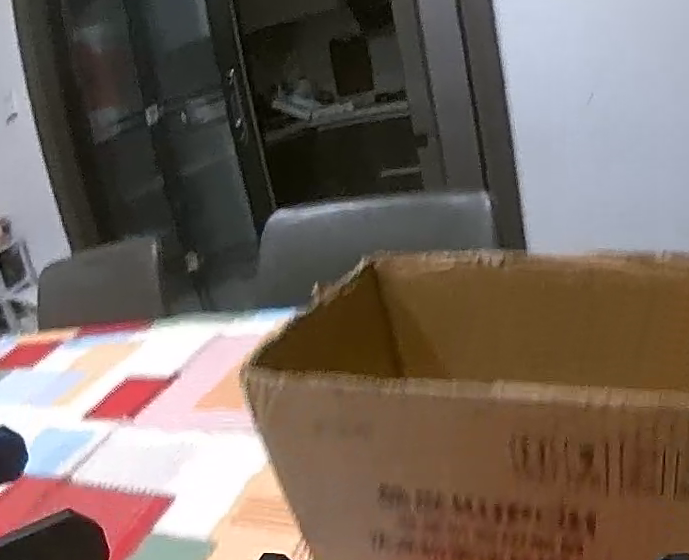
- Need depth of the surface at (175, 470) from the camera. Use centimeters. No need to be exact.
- ~51 centimeters.
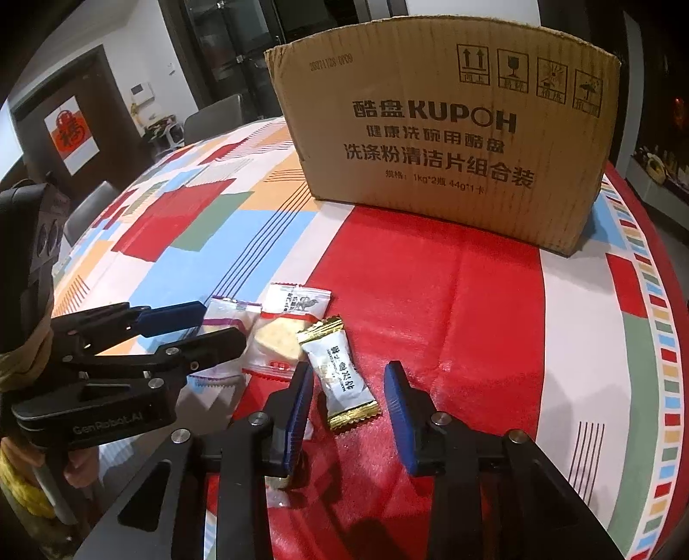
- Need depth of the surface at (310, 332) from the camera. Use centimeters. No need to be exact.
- ~15 centimeters.
